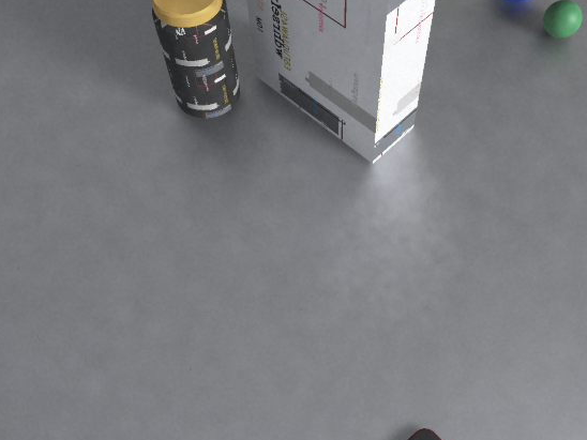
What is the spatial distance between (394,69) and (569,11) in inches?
10.51

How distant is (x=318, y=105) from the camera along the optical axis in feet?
2.297

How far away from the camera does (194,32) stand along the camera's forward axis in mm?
626

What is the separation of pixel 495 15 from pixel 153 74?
15.40 inches

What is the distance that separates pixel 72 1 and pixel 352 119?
1.303ft

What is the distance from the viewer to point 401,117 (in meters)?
0.675

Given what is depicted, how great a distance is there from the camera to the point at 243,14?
31.93 inches

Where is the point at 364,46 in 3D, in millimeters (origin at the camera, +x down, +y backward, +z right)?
(-143, -575, 59)

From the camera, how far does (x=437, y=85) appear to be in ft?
2.445

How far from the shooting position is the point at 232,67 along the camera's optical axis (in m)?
0.698

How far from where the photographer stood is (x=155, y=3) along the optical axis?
2.034 feet

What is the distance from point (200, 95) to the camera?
69.7 cm

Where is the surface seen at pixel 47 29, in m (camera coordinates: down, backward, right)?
(-0.222, -0.812, -0.286)

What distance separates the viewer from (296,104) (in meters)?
0.735

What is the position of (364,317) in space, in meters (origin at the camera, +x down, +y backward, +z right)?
(0.086, -0.615, 0.063)
